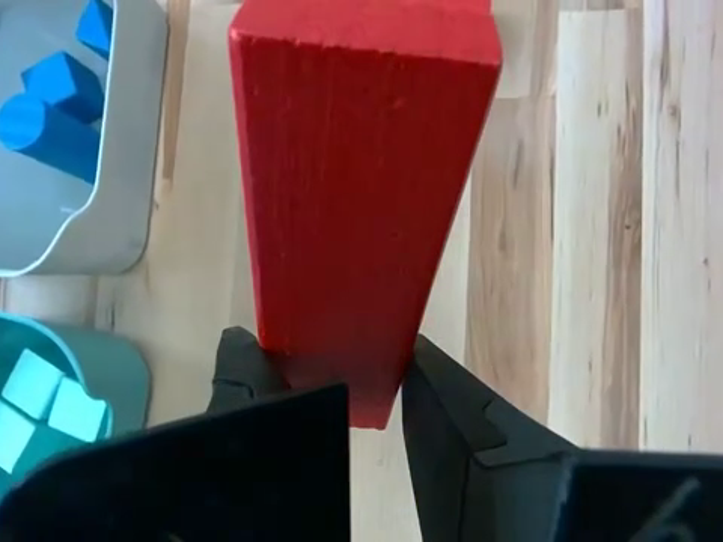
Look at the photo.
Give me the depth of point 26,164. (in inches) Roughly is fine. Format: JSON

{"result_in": 12}

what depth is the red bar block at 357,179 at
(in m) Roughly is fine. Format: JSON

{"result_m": 0.06}

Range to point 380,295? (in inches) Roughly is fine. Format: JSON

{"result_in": 3}

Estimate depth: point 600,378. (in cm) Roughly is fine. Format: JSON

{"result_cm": 25}

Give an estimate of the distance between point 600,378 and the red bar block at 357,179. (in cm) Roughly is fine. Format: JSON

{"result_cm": 23}

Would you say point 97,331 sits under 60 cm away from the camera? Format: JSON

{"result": true}

